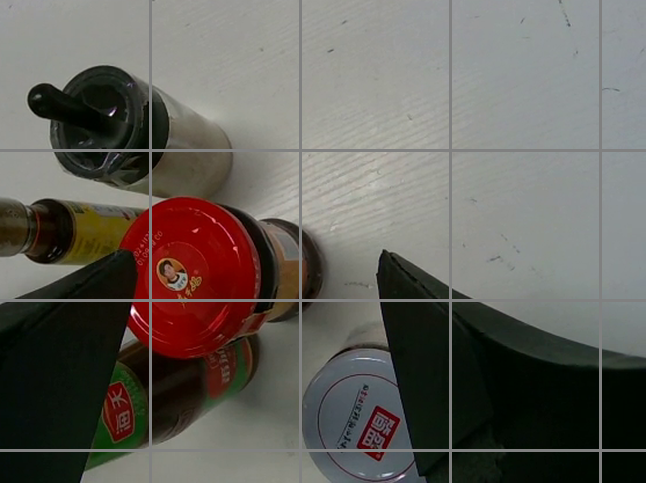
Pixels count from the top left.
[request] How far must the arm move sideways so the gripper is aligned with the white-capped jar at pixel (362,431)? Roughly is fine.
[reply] 44 mm right.
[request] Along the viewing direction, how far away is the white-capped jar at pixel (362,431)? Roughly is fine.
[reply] 193 mm.
